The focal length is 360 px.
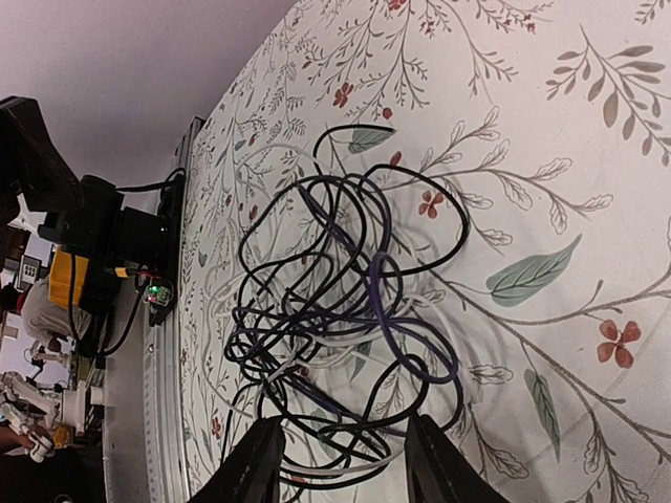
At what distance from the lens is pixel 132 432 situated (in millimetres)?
387

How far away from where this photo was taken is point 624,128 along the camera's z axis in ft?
0.279

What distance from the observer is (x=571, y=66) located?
10.2 cm

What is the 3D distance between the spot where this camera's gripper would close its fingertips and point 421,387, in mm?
37

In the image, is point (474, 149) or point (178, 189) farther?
point (178, 189)

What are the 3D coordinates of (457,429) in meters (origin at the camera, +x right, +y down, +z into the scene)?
(0.040, 0.060, 0.105)

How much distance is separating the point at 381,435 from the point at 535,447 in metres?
0.061

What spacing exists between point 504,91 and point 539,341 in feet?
0.314

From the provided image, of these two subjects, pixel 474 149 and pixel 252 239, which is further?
pixel 252 239

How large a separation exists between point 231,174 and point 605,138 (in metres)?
0.288

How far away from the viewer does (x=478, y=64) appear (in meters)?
0.136

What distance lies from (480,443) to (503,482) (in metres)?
0.016

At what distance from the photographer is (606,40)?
91mm

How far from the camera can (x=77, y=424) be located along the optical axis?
0.739 metres

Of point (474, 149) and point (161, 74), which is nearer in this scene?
point (474, 149)

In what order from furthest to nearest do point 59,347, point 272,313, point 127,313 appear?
1. point 59,347
2. point 127,313
3. point 272,313

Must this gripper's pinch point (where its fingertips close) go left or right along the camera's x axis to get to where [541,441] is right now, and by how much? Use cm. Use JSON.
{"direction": "right", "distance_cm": 5.9}

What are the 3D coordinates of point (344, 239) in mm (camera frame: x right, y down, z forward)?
(3, -5, 166)

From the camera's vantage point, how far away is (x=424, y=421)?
8.5 centimetres

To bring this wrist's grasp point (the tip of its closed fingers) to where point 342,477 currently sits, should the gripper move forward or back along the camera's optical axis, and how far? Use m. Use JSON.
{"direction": "forward", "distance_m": 0.039}

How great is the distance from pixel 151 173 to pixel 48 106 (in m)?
0.232

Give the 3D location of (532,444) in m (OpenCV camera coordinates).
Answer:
(0.058, 0.058, 0.085)

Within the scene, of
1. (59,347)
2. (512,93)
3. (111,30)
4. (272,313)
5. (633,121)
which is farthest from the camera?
(59,347)

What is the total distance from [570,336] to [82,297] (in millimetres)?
837

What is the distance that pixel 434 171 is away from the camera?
0.465ft

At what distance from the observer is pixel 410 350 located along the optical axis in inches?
5.05

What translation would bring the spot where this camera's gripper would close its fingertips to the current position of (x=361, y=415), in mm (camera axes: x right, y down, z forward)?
(9, 16, 42)
